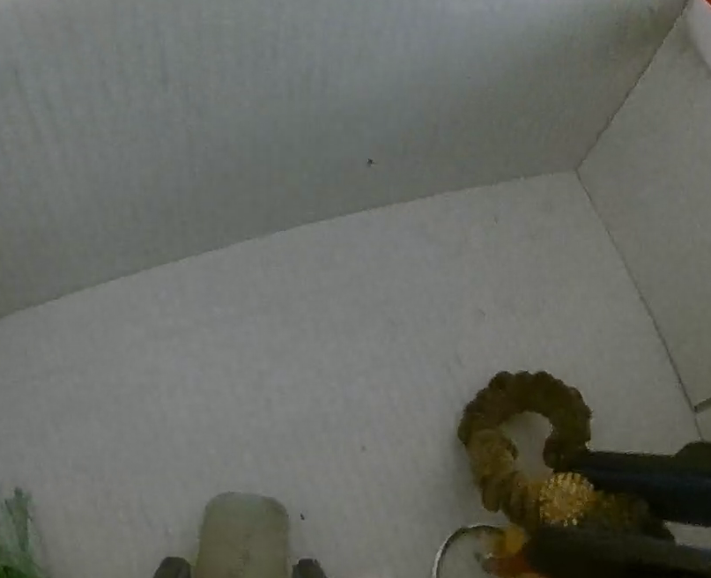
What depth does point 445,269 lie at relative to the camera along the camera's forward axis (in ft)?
0.584

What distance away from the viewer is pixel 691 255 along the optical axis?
175 mm

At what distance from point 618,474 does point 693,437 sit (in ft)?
0.248

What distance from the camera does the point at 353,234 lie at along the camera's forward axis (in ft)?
0.580

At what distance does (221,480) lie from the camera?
145 millimetres

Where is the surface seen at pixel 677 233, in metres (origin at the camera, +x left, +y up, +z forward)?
(-0.096, 0.020, 0.178)

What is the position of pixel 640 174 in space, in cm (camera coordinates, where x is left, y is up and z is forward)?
(-8.8, 3.8, 18.6)

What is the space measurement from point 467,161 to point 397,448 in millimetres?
87

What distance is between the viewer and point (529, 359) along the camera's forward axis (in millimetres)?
171

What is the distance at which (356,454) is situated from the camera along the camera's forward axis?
0.150 meters

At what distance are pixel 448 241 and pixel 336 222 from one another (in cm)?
3.2

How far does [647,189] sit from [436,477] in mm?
110

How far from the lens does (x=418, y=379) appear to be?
0.160 metres

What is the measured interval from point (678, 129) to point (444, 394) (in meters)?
0.101

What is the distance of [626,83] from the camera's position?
178 millimetres

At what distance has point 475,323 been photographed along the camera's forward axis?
171 mm

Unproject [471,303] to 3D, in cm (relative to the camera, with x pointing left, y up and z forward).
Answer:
(-3.1, -0.3, 17.5)

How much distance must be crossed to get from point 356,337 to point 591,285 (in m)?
0.082
